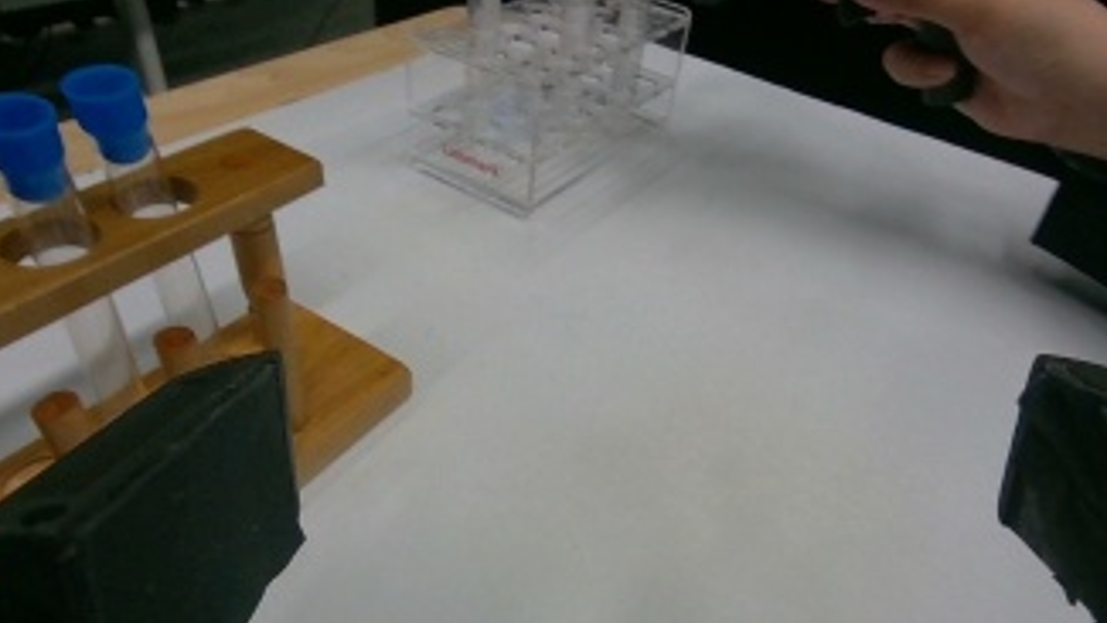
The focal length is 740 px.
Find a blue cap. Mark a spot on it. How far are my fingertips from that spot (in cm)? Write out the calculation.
Where the fingertips would meet: at (642, 404), depth ~ 11.4 cm
Blue cap: at (100, 86), depth ~ 18.0 cm
Ahead = object depth - fingertip depth = 18.0 - 11.4 = 6.6 cm
Right of the fingertips ~ -12.7 cm
Down from the fingertips ~ -7.3 cm
Straight-line distance = sqrt(ahead**2 + right**2 + down**2) = sqrt(6.6**2 + (-12.7)**2 + (-7.3)**2) = 16.1 cm
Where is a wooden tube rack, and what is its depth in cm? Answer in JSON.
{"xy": [240, 175], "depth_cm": 22.0}
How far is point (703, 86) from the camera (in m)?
0.538
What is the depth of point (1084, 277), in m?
0.399
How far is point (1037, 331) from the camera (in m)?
0.356
